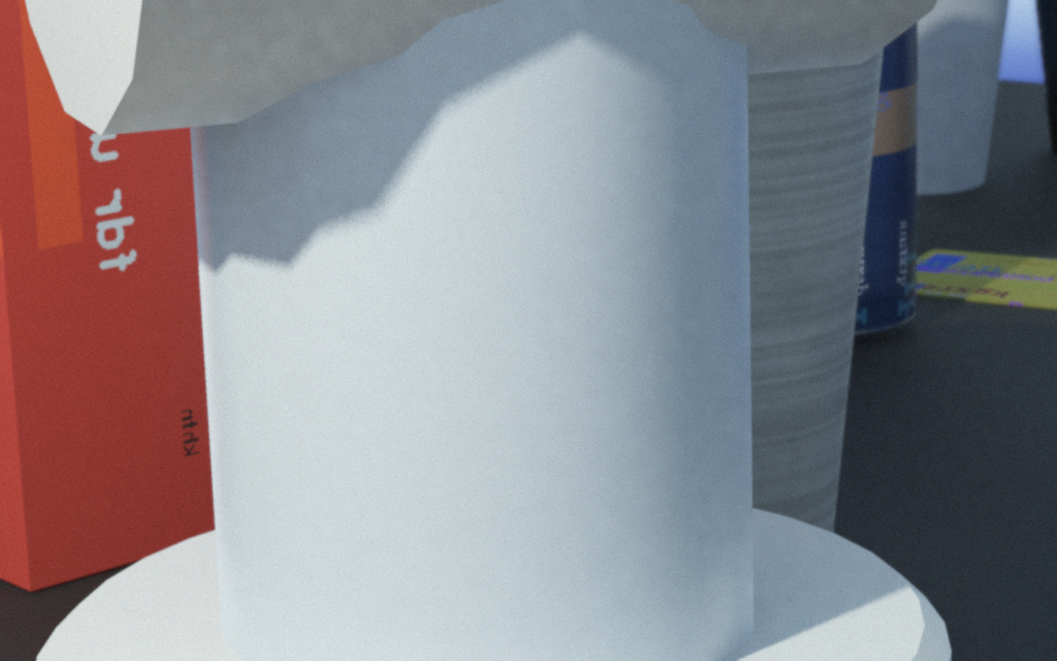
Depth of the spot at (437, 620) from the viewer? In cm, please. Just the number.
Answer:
37.2
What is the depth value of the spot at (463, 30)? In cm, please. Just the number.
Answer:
35.1
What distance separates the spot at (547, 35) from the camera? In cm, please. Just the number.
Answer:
35.3
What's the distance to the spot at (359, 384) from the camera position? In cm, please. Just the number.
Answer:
36.6
